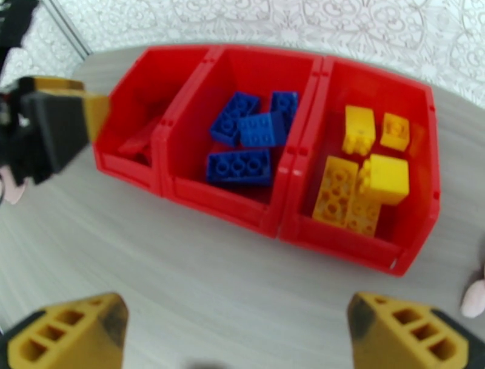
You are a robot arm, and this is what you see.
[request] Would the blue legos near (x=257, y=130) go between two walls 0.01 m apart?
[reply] no
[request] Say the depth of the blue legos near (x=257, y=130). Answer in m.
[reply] 0.248 m
